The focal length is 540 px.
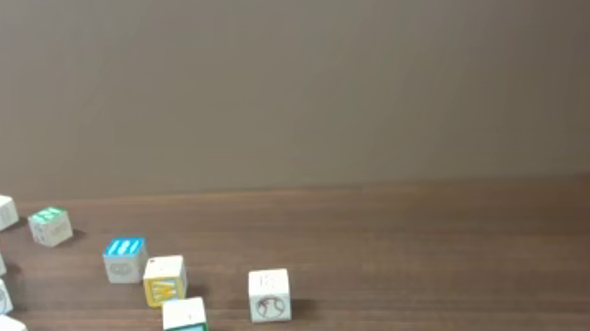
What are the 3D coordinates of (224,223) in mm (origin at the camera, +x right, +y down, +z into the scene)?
(-74, 60, 553)

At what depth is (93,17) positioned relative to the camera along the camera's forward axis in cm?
56.2

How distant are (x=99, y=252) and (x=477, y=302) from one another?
346 millimetres

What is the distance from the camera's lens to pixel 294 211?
0.568 meters

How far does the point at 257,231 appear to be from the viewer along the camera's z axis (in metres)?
0.533

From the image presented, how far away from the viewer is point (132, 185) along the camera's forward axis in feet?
2.082

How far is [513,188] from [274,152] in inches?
10.31

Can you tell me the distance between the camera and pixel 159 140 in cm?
61.3

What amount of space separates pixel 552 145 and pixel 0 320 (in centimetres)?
56.6

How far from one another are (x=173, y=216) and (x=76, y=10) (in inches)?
9.48

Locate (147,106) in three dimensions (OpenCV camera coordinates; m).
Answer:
(-0.167, -0.067, 0.597)

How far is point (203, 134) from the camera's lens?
609 mm

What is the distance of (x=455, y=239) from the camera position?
0.498 metres

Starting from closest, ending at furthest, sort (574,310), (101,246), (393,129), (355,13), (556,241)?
(574,310) → (556,241) → (101,246) → (355,13) → (393,129)

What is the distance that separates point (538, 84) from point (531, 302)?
10.53 inches

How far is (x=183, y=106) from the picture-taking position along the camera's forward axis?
596 mm

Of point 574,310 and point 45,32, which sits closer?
point 574,310

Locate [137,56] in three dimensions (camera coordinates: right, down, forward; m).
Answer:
(-0.171, -0.117, 0.576)

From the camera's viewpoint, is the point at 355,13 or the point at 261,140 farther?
the point at 261,140

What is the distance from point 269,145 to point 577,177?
0.341 metres

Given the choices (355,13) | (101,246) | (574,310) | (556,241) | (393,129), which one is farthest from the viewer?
(393,129)

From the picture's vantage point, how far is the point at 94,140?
0.613 m

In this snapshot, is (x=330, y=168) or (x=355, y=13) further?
(x=330, y=168)
